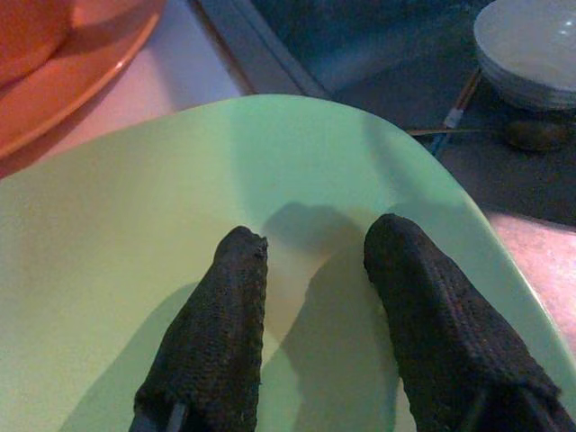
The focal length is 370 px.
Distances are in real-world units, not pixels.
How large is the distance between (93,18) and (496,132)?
0.374 meters

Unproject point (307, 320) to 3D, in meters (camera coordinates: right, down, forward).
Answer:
(0.005, 0.028, 0.100)

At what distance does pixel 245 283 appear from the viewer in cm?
7.6

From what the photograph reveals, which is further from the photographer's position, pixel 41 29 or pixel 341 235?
pixel 41 29

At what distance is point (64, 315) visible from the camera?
0.101m

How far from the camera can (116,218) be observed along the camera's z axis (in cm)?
11.5

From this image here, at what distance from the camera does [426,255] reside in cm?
7.5

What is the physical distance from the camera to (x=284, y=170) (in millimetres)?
124

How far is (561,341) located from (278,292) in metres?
0.072

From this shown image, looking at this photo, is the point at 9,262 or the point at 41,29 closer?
the point at 9,262

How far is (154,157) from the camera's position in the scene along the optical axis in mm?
127

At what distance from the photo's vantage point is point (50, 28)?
174 millimetres

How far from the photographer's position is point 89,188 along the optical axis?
12.1 cm

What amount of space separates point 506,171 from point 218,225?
0.344 metres

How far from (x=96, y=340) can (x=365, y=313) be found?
2.85 inches

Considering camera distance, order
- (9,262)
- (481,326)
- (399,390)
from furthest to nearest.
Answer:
1. (9,262)
2. (399,390)
3. (481,326)

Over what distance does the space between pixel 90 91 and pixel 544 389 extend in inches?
7.54

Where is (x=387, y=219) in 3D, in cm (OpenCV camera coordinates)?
(2.5, 0.0, 9.4)

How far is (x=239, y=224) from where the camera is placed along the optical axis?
116 millimetres

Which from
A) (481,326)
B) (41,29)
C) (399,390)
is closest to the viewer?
(481,326)

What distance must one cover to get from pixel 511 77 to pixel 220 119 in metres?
0.347

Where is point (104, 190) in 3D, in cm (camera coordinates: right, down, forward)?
(-6.1, -0.9, 12.0)
